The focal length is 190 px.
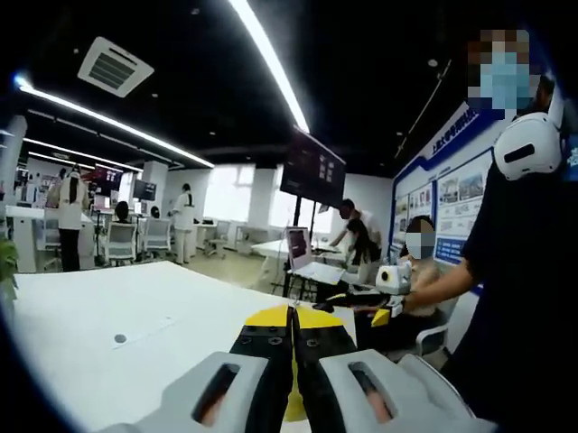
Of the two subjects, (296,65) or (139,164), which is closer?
(296,65)

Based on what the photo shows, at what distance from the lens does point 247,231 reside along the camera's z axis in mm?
5058

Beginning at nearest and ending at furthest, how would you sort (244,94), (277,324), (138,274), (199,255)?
(277,324) → (138,274) → (244,94) → (199,255)

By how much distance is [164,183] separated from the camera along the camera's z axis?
5.61 meters

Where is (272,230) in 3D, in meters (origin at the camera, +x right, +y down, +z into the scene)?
(-0.535, 0.357, 5.015)

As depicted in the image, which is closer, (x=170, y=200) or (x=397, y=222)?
(x=397, y=222)

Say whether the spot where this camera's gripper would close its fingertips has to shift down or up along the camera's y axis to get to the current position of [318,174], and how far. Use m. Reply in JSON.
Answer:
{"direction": "up", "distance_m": 0.289}

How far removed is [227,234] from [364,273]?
13.131ft

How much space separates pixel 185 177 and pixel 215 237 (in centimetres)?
282.3

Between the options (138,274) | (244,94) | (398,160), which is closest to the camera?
(138,274)

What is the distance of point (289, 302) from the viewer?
0.81 m

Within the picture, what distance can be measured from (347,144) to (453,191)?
8.026 feet

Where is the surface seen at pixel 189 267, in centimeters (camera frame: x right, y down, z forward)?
(-194.0, 94.9, 312.8)

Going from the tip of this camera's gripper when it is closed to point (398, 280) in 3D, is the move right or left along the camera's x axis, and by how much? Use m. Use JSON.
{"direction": "right", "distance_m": 0.227}

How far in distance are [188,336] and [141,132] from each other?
4.33 m

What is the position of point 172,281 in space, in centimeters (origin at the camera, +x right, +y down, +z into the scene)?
(-59.4, 32.1, 76.8)

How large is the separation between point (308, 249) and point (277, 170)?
435.2cm

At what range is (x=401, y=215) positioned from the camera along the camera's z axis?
347.9 cm

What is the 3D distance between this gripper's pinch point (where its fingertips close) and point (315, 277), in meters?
0.85

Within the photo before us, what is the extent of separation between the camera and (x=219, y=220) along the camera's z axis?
5.08 m

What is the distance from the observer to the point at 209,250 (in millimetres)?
4414

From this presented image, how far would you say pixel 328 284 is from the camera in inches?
34.18

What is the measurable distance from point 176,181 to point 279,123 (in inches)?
186.59

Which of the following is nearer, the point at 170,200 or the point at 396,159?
the point at 396,159

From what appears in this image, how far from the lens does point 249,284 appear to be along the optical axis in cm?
291.2

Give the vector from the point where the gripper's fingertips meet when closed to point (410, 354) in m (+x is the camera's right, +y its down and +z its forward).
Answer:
(0.232, 0.219, 0.121)

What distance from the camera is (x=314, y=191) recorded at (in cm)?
104.3
